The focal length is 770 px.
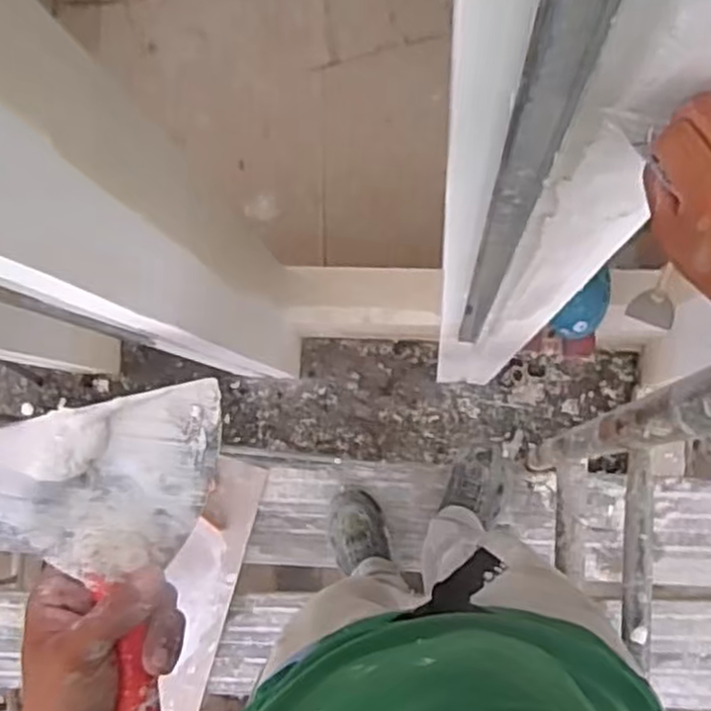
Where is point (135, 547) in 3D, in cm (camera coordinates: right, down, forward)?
(-12.3, 10.9, 41.9)

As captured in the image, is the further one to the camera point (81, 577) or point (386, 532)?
point (386, 532)

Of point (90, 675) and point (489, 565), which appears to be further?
point (489, 565)

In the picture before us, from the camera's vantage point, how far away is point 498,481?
144.1 cm

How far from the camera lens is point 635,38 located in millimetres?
453

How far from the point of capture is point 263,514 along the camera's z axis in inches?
60.83

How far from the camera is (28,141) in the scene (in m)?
1.12

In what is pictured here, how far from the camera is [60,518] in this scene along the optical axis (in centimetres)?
41.5

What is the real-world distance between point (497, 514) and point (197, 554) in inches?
23.72

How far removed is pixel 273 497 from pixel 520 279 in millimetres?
746

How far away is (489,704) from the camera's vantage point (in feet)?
1.12

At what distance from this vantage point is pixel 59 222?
4.022 feet

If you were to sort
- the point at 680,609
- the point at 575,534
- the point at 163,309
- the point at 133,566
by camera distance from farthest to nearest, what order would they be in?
the point at 163,309, the point at 680,609, the point at 575,534, the point at 133,566

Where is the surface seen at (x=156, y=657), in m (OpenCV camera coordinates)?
(-0.110, 0.167, 0.402)

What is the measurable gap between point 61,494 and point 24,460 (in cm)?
2.7

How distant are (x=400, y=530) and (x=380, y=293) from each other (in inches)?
56.02

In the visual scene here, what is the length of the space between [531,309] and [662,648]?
71.2 cm

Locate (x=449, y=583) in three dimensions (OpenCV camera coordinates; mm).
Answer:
(68, 166, 536)

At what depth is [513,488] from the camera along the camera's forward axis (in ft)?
4.73

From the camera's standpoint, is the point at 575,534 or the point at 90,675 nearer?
the point at 90,675

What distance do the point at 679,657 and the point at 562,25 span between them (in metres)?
1.32

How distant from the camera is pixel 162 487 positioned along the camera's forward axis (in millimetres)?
423

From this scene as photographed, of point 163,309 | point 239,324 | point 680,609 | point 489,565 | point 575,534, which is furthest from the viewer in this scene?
point 239,324
